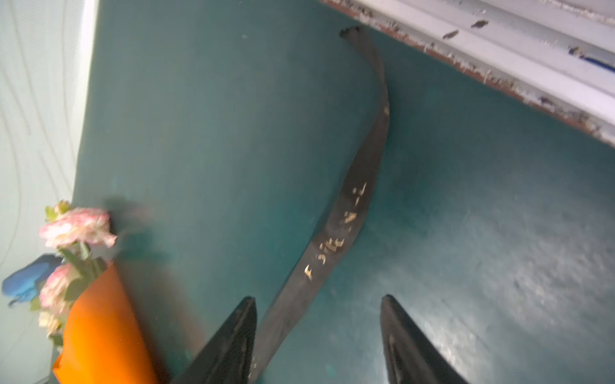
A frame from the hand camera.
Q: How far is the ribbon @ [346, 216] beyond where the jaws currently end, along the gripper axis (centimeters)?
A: About 7.0 centimetres
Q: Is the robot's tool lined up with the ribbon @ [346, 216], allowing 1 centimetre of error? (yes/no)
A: No
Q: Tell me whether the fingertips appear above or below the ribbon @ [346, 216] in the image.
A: Below
